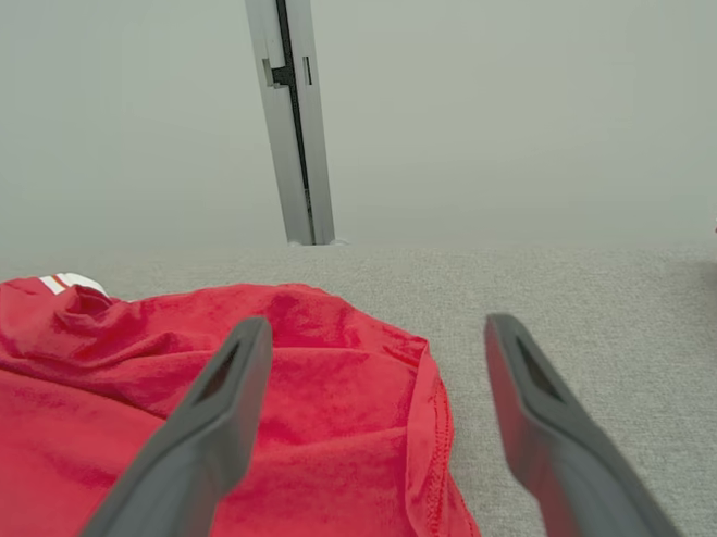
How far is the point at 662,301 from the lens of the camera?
362 mm

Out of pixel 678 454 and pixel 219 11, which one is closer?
pixel 678 454

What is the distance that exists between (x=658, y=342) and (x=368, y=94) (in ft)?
1.711

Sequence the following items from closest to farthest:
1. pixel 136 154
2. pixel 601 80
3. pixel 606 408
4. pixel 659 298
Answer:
pixel 606 408, pixel 659 298, pixel 601 80, pixel 136 154

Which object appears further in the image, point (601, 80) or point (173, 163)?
point (173, 163)

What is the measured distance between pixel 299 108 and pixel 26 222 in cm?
50.0

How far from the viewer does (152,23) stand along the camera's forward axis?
2.352 feet

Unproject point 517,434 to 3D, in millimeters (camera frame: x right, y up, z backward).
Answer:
(25, -26, -84)

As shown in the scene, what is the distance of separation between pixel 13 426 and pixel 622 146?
2.431 ft

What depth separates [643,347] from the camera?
31.7cm

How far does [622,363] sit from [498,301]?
92mm

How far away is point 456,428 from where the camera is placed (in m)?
0.267

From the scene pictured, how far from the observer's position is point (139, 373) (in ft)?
0.862

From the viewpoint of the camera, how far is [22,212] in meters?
0.865

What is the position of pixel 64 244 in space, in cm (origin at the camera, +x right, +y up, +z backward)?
(-48.8, 4.0, -88.3)

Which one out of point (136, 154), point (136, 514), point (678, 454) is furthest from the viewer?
point (136, 154)

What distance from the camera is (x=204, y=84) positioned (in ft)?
2.448

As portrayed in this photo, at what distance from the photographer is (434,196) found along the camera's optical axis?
2.567 feet

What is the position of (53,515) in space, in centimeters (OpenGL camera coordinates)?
(-12.8, -10.4, -21.7)

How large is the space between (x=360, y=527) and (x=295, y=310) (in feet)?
0.414

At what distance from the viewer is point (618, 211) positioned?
2.507ft

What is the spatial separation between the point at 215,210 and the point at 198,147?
9.8cm
